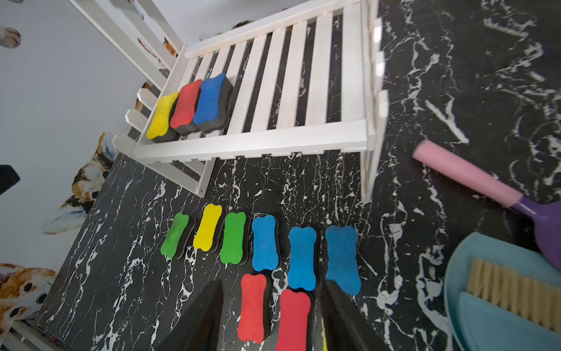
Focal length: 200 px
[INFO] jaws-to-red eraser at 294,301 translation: 22 millimeters to the right, 143 millimeters down, 89 millimeters forward
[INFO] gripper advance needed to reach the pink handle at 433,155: 167 millimeters
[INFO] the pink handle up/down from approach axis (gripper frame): 4 millimeters up
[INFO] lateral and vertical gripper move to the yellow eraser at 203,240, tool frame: 118 millimeters to the left, 141 millimeters down
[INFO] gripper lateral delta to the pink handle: 192 millimeters to the right
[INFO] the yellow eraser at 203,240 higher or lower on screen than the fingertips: higher
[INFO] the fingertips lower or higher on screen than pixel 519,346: higher
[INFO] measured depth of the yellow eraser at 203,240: 322 millimeters
